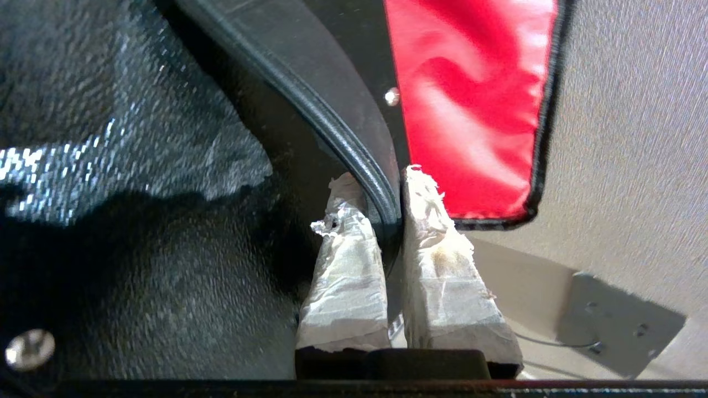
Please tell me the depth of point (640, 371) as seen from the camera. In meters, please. ~0.386 meters
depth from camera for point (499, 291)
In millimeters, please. ~454 millimeters
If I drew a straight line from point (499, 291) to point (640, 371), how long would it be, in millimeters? ~162 millimeters
